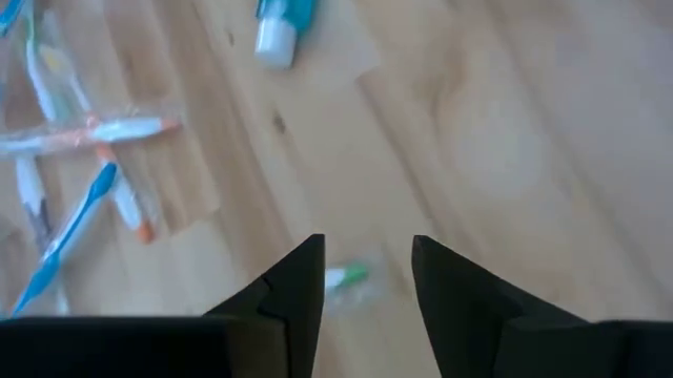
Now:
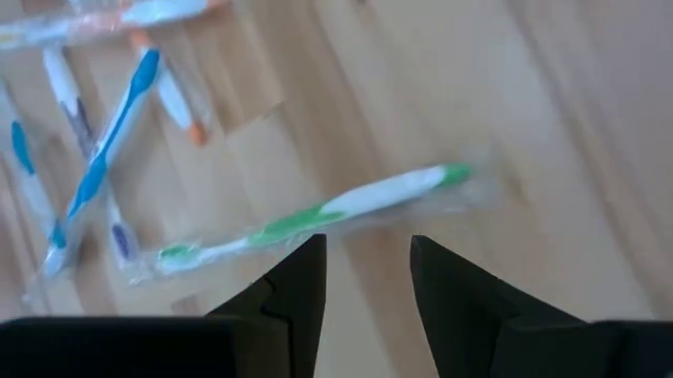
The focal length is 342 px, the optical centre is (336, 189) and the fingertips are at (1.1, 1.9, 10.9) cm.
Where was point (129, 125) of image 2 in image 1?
[85, 225]
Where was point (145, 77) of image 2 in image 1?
[103, 185]
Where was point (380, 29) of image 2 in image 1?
[296, 152]
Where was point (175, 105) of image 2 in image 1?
[128, 209]
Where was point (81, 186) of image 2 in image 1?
[33, 280]
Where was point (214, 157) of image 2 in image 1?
[158, 253]
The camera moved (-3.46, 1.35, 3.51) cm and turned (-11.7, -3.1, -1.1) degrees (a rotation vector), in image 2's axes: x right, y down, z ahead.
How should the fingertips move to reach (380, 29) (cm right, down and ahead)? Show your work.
In image 1: (296, 152)
Lens distortion: small
Corrected for the turn = (296, 152) rotated by (11.7, 3.1, 1.1) degrees = (315, 78)
Parallax in x = 315 - 380 = -65 px
Pixels from centre = 315 - 336 = -21 px
Depth = (focal length * move right - pixels from centre * move ahead) / parallax = (342 * (-3.46) - (-21) * 3.51) / (-65) = (-1183.32 - (-73.71)) / (-65) = -1109.61 / (-65) = 17.1 cm
Right of the camera = (x - centre x) * depth / focal length = (380 - 336) * 17.1 / 342 = 2.2 cm
Down from the camera = (y - centre y) * depth / focal length = (29 - 189) * 17.1 / 342 = -8.0 cm
From the fingertips = (right, down, depth) - fingertips = (2.2, -8.0, 17.1) - (1.1, 1.9, 10.9) = (1.1, -9.9, 6.2) cm
Would the fingertips close on that exact spot? no
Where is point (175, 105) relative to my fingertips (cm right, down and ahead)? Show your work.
In image 1: (128, 209)
Lens distortion: small
Corrected for the turn = (128, 209) rotated by (11.7, 3.1, 1.1) degrees = (151, 135)
Parallax in y = 135 - 105 = 30 px
Pixels from centre = 135 - 189 = -54 px
Depth = (focal length * move down - pixels from centre * move ahead) / parallax = (342 * 1.35 - (-54) * 3.51) / 30 = (461.7 - (-189.54)) / 30 = 651.24 / 30 = 21.7 cm
Right of the camera ~ -10.4 cm
Down from the camera ~ -5.4 cm
From the fingertips = (right, down, depth) - fingertips = (-10.4, -5.4, 21.7) - (1.1, 1.9, 10.9) = (-11.5, -7.3, 10.8) cm
Would the fingertips close on that exact spot? no
